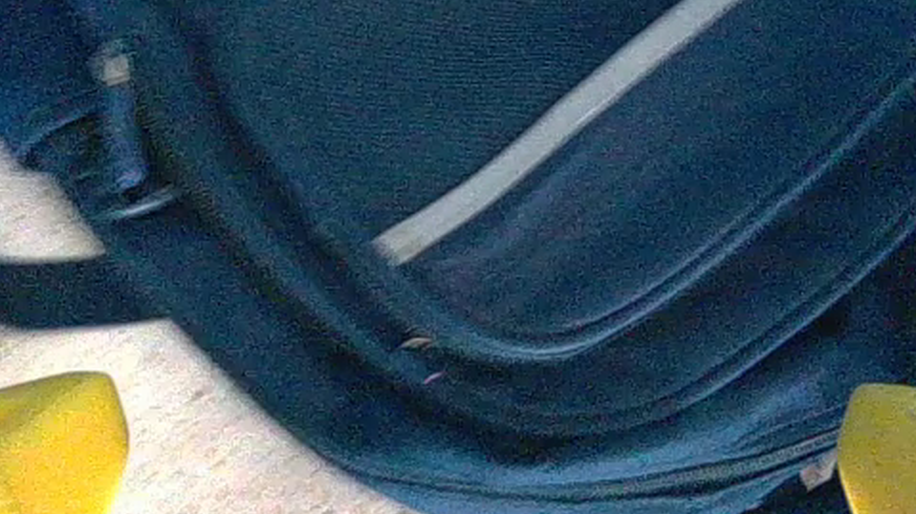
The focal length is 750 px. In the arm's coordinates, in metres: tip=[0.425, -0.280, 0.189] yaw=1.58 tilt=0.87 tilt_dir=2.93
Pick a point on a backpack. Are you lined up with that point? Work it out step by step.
Backpack: pixel (490, 54)
Spot straight below the gripper: (374, 429)
Gap right in the picture ≈ 0.025 m
Gap up in the picture ≈ 0.102 m
Picture right, in the arm's axes = (cos(yaw), sin(yaw)) = (cos(1.58), sin(1.58)) = (-0.009, 1.000)
Picture up, in the arm's axes = (-sin(yaw), cos(yaw)) = (-1.000, -0.009)
Move = gap right × picture right + gap up × picture up = 0.025 × (-0.009, 1.000) + 0.102 × (-1.000, -0.009) = (-0.102, 0.024) m
Goal = tip + move = (0.425, -0.280) + (-0.102, 0.024) = (0.323, -0.256) m
Distance to move = √((-0.102)² + 0.024²) = 0.105 m
Lined up (within 0.02 m)? 0.105 ≥ 0.02, so no
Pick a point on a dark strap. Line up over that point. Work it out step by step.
Dark strap: pixel (73, 293)
Spot straight below the gripper: (374, 429)
Gap right in the picture ≈ -0.095 m
Gap up in the picture ≈ 0.041 m
Picture right, in the arm's axes = (cos(yaw), sin(yaw)) = (cos(1.58), sin(1.58)) = (-0.009, 1.000)
Picture up, in the arm's axes = (-sin(yaw), cos(yaw)) = (-1.000, -0.009)
Move = gap right × picture right + gap up × picture up = -0.095 × (-0.009, 1.000) + 0.041 × (-1.000, -0.009) = (-0.040, -0.095) m
Goal = tip + move = (0.425, -0.280) + (-0.040, -0.095) = (0.385, -0.375) m
Distance to move = √((-0.040)² + (-0.095)²) = 0.103 m
Lined up before the move (within 0.02 m)? 0.103 ≥ 0.02, so no
